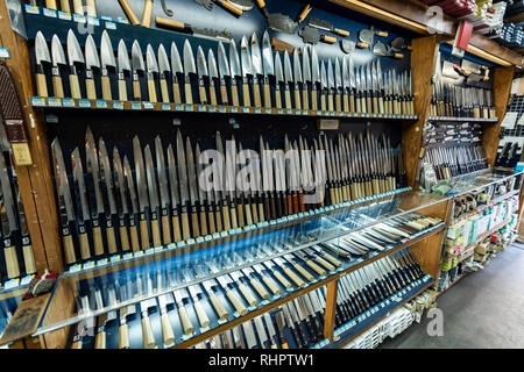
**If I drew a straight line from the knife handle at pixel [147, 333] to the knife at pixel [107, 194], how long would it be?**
538 mm

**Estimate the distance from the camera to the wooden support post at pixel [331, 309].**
1297 mm

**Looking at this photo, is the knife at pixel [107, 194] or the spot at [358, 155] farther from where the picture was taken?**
The spot at [358, 155]

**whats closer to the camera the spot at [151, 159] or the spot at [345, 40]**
The spot at [151, 159]

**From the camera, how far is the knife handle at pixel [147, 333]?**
914 mm

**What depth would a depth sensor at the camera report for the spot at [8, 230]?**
902 mm

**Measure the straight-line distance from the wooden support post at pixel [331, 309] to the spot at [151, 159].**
1096 mm

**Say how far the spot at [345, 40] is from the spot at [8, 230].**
1819 mm

